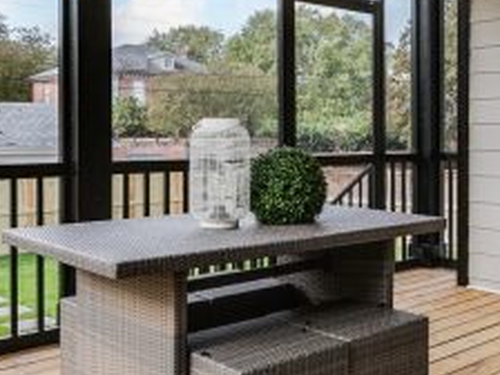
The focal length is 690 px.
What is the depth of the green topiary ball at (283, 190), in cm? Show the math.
Edges: (288, 147), (288, 225)
True size: about 28.8 cm
Size in the image = 225 - 147 = 78 px
Depth = focal length * true size / size in the image = 690 * 28.8 / 78 = 254.8 cm
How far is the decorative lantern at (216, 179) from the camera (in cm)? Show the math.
Edges: (219, 117), (219, 229)
True size: about 39.8 cm
Size in the image = 229 - 117 = 112 px
Depth = focal length * true size / size in the image = 690 * 39.8 / 112 = 245.2 cm
